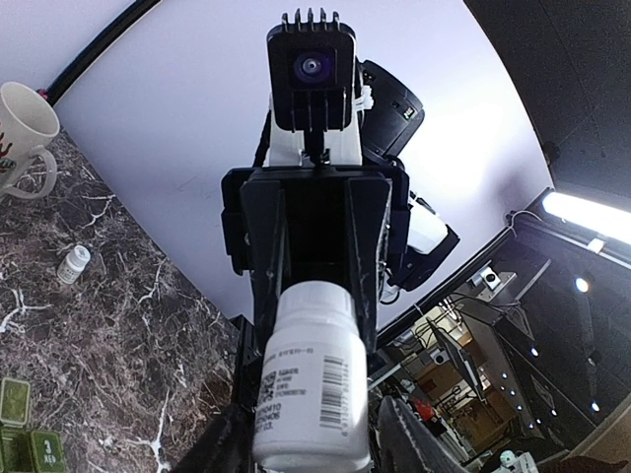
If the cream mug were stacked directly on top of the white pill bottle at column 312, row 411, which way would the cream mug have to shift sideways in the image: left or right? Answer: right
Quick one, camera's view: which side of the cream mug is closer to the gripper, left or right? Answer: right
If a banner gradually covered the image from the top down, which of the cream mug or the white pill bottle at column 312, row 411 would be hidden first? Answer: the cream mug
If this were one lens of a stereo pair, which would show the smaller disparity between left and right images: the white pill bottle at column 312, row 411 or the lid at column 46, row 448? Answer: the lid
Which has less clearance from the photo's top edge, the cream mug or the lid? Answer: the cream mug
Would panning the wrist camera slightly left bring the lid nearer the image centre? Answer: yes
